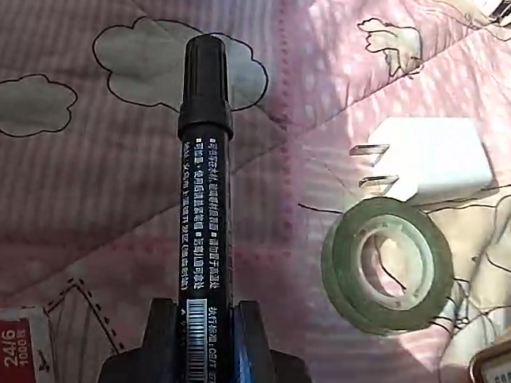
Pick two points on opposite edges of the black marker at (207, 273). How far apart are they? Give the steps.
Actual span ≈ 1.2 cm
Edges: (180, 273), (230, 273)
Span in the image = 230 − 180 = 50 px
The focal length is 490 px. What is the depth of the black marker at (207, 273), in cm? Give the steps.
Depth = focal length × actual span ÷ span in the image = 490 × 1.2 ÷ 50 = 11.8 cm
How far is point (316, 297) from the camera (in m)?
0.156
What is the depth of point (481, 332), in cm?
16.1
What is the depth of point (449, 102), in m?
0.205
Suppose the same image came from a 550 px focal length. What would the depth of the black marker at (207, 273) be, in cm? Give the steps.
Depth = focal length × actual span ÷ span in the image = 550 × 1.2 ÷ 50 = 13.2 cm
